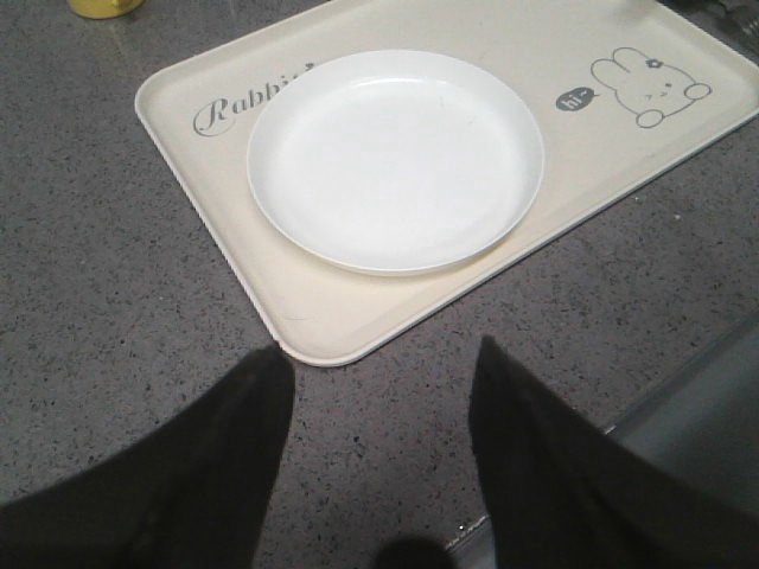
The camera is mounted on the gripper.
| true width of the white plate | 18cm |
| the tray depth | 42cm |
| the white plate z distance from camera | 38cm |
